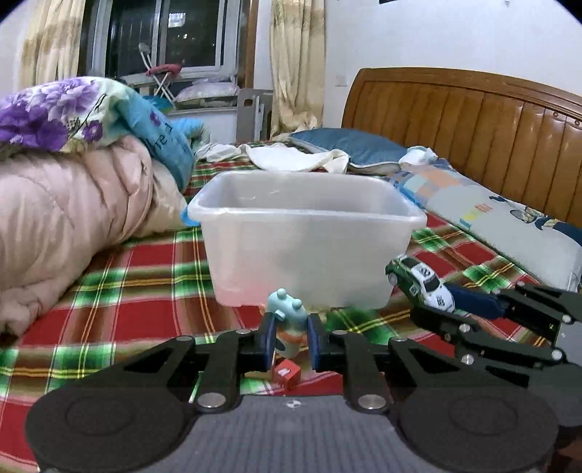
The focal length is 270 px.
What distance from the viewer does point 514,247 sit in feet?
1.552

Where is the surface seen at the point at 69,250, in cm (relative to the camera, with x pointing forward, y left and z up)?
(30.7, 33.3, 1.1)

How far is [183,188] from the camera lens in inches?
23.84

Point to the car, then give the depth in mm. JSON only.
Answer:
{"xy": [422, 282], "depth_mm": 172}

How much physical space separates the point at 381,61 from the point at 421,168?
984 mm

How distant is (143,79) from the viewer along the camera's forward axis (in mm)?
1807

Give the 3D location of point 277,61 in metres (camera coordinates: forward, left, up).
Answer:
(1.608, 0.096, 1.451)

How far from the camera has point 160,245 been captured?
0.459 m

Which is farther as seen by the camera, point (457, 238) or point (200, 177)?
point (200, 177)

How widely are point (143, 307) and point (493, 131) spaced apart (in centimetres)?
116.5

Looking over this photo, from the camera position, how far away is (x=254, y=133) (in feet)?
6.479

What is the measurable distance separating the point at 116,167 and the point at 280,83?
1739 millimetres

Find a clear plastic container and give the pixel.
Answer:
(306, 233)

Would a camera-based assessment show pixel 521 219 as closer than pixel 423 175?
Yes

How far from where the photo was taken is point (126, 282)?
354 mm

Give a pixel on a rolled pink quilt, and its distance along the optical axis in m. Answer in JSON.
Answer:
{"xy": [73, 226], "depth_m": 0.311}

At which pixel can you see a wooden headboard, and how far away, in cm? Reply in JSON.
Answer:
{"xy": [473, 120], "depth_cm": 78.6}

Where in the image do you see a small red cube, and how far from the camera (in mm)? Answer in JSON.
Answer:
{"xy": [286, 373], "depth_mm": 239}

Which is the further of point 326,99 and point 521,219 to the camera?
point 326,99

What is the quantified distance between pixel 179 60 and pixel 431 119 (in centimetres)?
230.9

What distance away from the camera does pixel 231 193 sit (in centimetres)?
41.2

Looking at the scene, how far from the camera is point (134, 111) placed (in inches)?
15.16
